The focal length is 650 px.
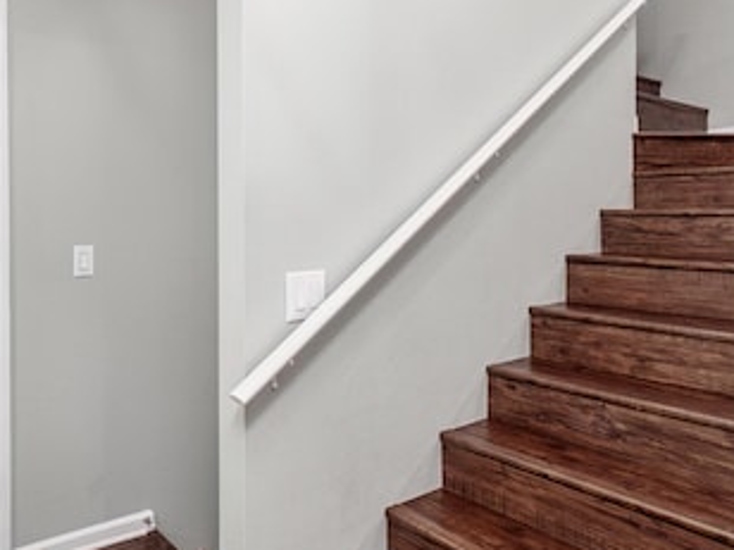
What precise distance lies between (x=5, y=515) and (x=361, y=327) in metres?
1.68

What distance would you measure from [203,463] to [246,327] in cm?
180

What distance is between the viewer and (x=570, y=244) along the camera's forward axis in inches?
92.9

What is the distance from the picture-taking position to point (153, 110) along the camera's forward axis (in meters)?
2.72

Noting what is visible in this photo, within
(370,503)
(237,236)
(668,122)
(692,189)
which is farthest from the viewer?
(668,122)

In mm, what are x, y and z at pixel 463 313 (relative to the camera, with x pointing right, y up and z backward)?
(274, -105, -1987)

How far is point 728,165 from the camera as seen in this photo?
2591mm

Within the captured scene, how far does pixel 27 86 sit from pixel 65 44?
0.79 ft

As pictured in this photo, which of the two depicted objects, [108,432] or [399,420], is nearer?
[399,420]

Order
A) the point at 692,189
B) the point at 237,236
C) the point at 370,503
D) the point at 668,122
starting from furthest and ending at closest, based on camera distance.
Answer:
the point at 668,122, the point at 692,189, the point at 370,503, the point at 237,236

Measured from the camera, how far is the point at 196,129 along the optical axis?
289 centimetres

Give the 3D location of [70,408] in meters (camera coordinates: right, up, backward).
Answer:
(-1.21, -0.53, -2.58)

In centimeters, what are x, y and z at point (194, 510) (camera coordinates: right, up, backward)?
(-81, -108, -305)

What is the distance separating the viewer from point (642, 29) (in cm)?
370

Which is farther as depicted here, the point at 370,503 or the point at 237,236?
the point at 370,503

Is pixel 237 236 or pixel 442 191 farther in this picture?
pixel 442 191

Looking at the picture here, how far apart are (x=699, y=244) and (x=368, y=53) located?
1.29 m

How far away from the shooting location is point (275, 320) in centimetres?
156

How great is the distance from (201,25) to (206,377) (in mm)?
1641

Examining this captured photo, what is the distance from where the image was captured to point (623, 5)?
2506 mm

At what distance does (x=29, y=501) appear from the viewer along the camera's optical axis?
8.14 feet

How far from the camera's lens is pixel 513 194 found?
2.12 metres

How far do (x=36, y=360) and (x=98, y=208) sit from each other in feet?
2.13
